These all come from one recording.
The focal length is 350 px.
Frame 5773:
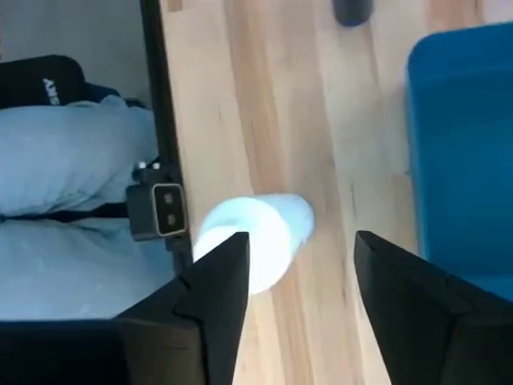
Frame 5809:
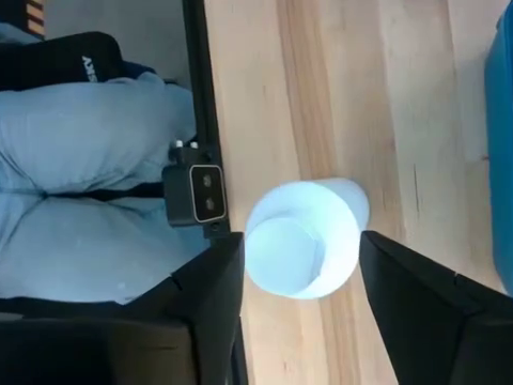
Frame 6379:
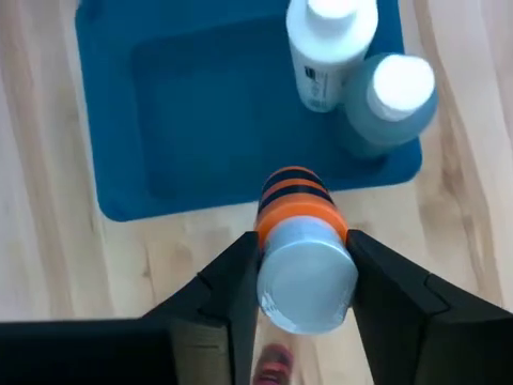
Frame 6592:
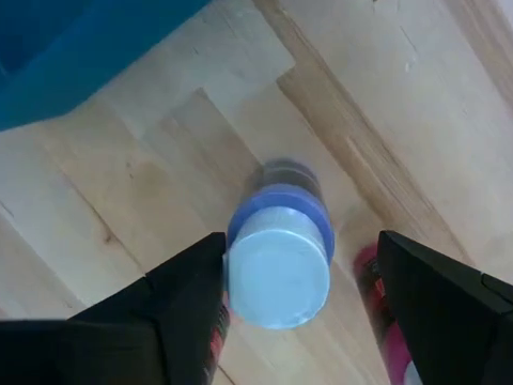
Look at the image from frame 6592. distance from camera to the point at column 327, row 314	0.193 m
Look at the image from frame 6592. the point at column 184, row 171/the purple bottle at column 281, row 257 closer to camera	The purple bottle at column 281, row 257
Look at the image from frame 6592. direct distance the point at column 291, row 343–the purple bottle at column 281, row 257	0.139 m
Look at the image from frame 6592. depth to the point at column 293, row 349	0.201 m
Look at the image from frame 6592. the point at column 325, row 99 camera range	0.167 m
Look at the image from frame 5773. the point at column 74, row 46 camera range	1.271 m
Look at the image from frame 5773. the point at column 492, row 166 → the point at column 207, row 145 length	0.241 m
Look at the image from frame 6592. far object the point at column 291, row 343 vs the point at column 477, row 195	The point at column 291, row 343
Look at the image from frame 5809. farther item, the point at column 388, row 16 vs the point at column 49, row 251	The point at column 49, row 251
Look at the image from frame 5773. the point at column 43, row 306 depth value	0.653 m
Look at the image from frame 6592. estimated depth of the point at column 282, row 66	0.166 m
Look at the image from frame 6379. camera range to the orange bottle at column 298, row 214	0.107 m
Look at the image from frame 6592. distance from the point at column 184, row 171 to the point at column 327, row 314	0.111 m
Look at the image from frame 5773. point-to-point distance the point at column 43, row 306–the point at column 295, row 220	0.638 m
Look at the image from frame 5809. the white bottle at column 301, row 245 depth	0.118 m
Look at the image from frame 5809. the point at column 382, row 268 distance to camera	0.088 m
